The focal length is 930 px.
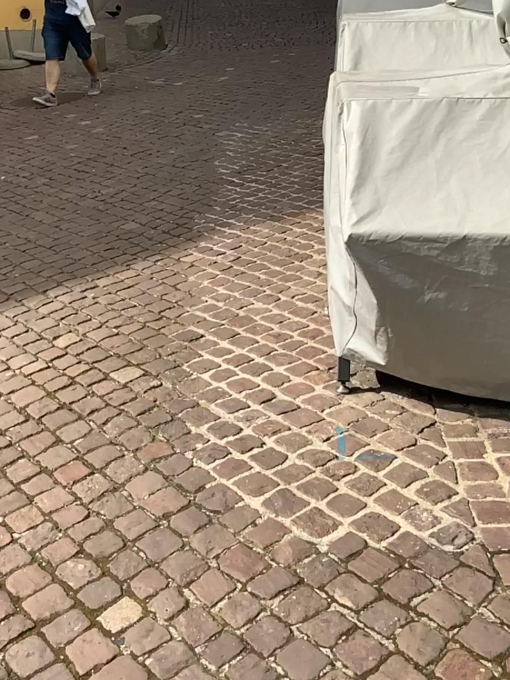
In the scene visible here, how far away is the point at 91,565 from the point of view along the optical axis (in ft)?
7.56

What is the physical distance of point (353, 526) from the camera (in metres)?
2.37

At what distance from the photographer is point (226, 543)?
2342 millimetres

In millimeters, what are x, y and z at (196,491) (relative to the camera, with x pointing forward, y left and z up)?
(2553, 160, -407)

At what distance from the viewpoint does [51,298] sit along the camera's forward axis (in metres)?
3.90

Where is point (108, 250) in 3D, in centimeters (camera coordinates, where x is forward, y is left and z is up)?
(444, 70, 43)

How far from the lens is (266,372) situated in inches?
123

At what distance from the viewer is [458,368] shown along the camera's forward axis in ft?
9.36

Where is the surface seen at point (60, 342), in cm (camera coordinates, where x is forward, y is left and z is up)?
(348, 73, -1)

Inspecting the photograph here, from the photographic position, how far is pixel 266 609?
2.12 m

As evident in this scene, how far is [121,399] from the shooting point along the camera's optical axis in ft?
9.99

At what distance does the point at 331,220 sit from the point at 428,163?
33cm

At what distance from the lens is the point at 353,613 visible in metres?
2.09
